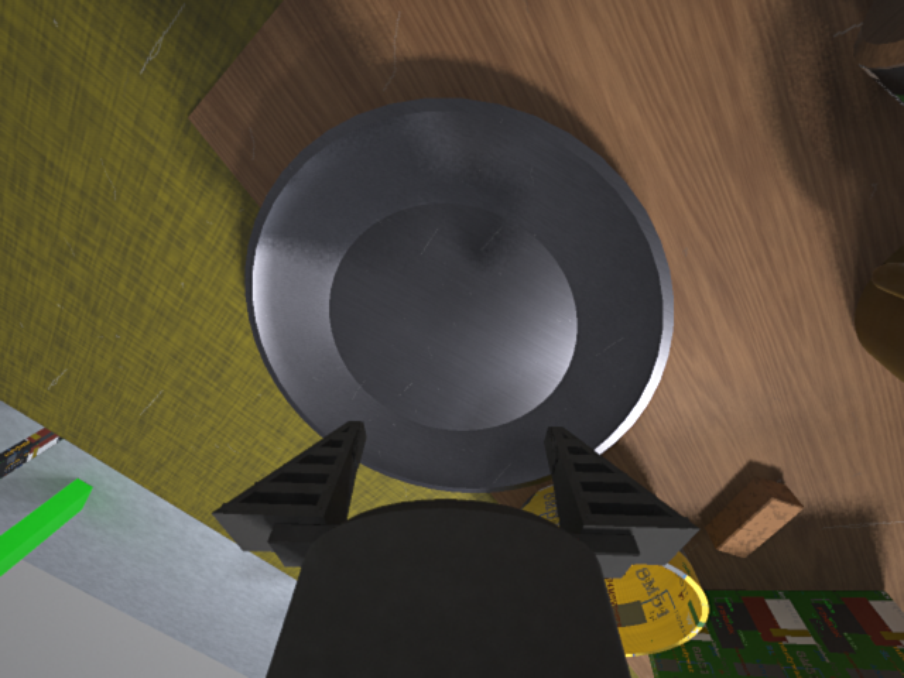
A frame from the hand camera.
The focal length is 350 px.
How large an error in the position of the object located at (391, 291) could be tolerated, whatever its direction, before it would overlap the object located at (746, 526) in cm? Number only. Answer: 10.0
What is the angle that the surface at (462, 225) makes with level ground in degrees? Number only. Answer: 0
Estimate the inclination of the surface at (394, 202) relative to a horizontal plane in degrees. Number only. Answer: 21
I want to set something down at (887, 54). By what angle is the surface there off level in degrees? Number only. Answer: 85
